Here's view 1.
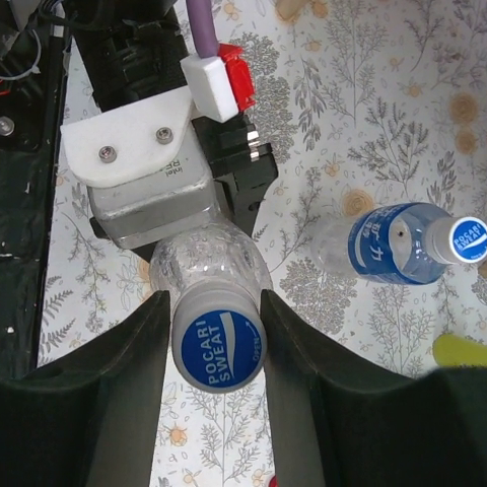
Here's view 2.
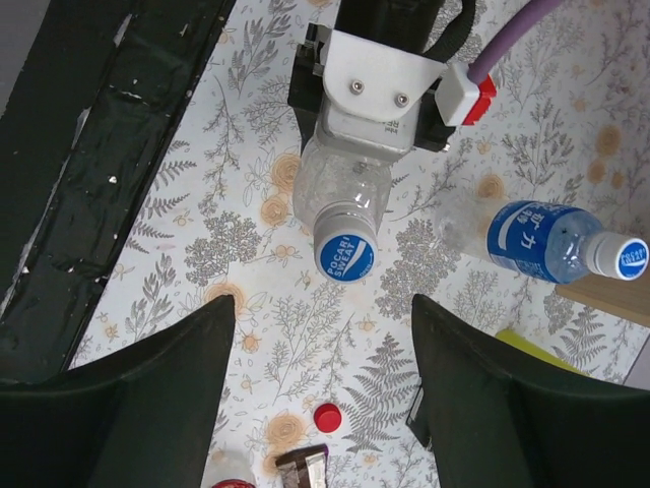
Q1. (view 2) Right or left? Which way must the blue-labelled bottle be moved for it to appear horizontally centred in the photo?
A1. left

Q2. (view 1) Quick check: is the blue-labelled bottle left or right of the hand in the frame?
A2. right

